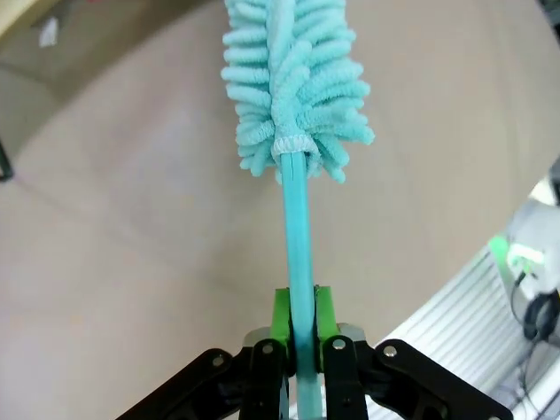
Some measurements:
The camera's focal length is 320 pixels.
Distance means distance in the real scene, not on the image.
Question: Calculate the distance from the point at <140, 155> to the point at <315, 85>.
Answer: 0.219 meters.

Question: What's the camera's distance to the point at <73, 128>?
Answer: 0.267 meters.

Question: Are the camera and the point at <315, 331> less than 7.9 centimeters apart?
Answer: No.

